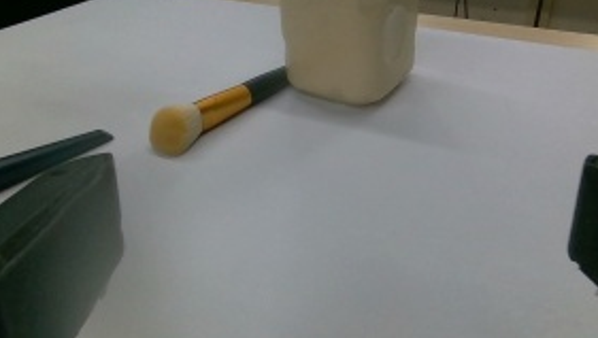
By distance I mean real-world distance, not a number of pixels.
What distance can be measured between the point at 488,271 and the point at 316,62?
0.182 metres

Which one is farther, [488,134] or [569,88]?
[569,88]

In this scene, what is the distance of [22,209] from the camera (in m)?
0.067

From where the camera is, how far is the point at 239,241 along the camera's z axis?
0.230m

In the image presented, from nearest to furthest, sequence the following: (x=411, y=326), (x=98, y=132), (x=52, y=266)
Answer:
(x=52, y=266) < (x=411, y=326) < (x=98, y=132)

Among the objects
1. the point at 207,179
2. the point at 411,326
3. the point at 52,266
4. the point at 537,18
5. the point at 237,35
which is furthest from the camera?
the point at 537,18

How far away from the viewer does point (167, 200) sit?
259mm

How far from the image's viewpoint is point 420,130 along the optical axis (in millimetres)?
297

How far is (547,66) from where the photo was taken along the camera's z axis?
1.183 feet

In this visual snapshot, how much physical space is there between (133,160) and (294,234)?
0.128 metres

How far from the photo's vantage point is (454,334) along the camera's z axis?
0.180 meters

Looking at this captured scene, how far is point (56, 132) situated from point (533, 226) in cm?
31.0

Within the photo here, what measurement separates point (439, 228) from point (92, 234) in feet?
0.595

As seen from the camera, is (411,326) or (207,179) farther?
(207,179)

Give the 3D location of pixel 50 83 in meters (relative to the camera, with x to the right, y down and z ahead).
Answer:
(-0.220, -0.075, 0.404)

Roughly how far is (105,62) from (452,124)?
32.3 cm

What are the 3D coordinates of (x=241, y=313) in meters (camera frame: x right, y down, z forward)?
(-0.024, 0.060, 0.196)

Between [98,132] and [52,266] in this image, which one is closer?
[52,266]

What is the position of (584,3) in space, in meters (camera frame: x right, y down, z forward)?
(0.819, -0.476, 1.284)

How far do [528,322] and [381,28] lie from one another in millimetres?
188

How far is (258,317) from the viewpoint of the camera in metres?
0.193

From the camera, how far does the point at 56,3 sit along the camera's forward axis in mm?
1105

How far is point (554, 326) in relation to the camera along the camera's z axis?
0.179 metres
